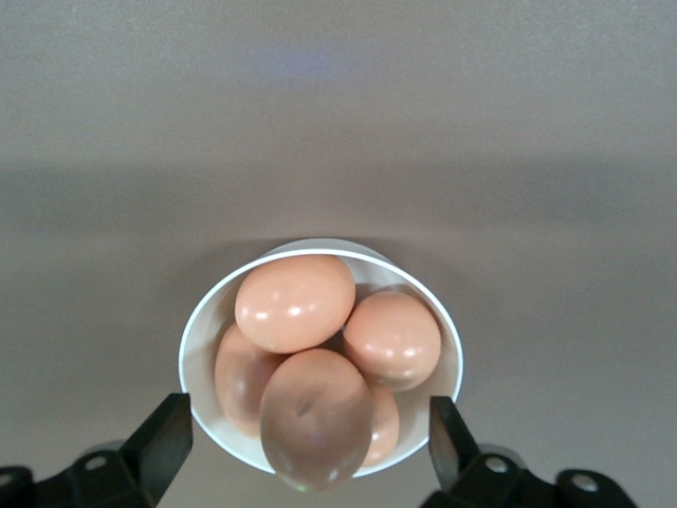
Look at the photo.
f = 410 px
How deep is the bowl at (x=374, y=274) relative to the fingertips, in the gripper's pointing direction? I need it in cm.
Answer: I'd say 3.2cm.
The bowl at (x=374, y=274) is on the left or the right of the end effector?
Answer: The answer is right.
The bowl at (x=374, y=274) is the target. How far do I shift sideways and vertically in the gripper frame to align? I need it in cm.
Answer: Shift 2.7cm to the right and 4.8cm up.
